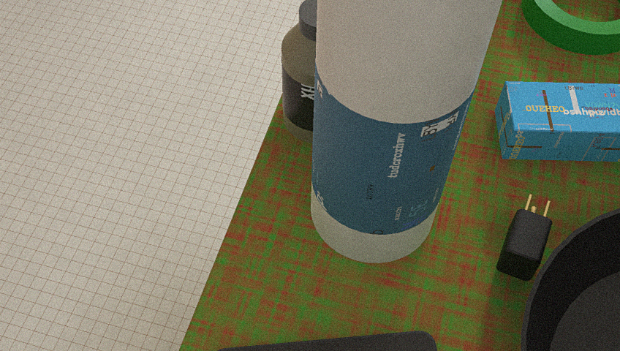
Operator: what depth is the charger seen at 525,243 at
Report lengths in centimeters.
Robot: 46.7 cm
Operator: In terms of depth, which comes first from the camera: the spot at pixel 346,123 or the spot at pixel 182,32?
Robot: the spot at pixel 346,123
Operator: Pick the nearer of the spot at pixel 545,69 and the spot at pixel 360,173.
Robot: the spot at pixel 360,173
